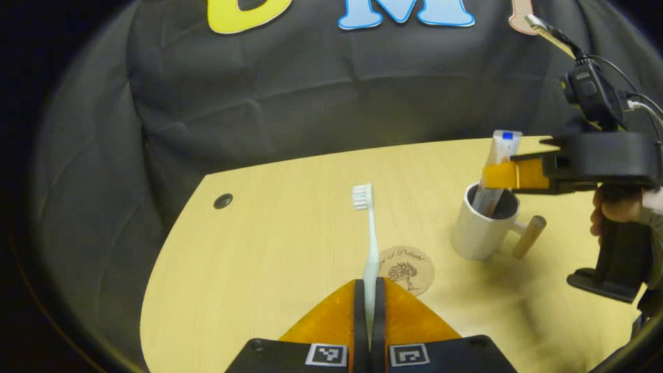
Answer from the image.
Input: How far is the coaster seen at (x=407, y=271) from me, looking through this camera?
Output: Approximately 28.5 centimeters.
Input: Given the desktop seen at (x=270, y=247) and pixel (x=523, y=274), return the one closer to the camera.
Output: Pixel (x=523, y=274).
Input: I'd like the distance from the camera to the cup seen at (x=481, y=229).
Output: Approximately 22.7 centimeters.
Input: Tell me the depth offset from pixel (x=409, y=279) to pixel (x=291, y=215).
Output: Approximately 17.3 centimeters.
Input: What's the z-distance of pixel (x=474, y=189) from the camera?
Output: Approximately 26.4 centimeters.
